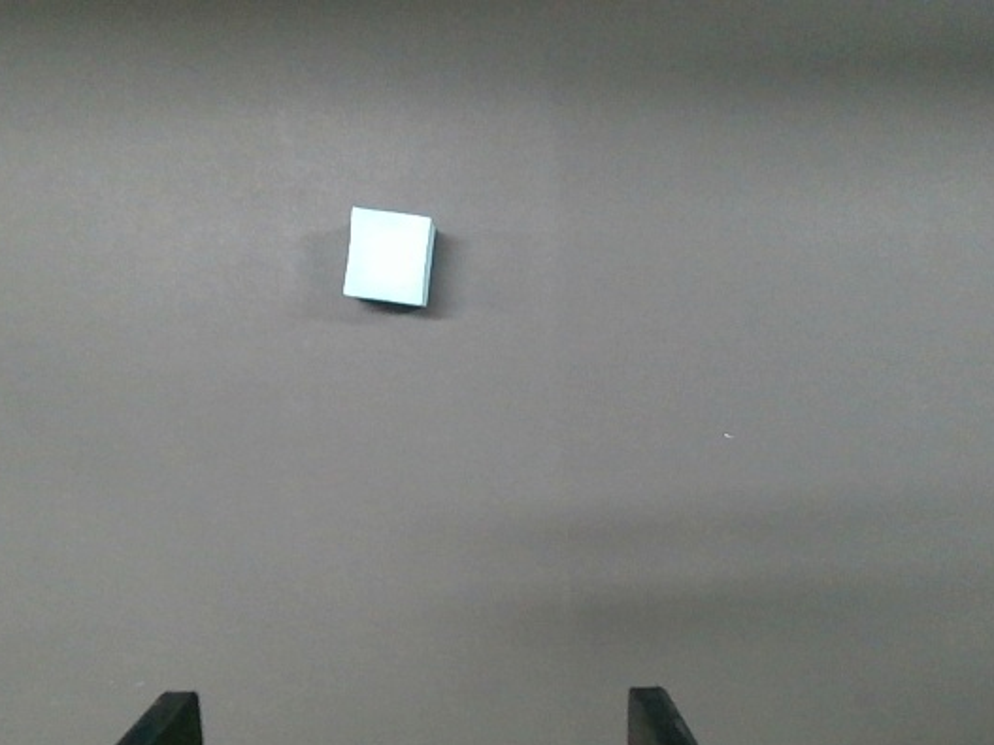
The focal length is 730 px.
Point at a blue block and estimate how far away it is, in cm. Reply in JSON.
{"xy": [389, 264], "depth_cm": 52.7}
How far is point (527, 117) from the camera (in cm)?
56.2
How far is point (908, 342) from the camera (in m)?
0.589
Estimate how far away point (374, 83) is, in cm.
55.9
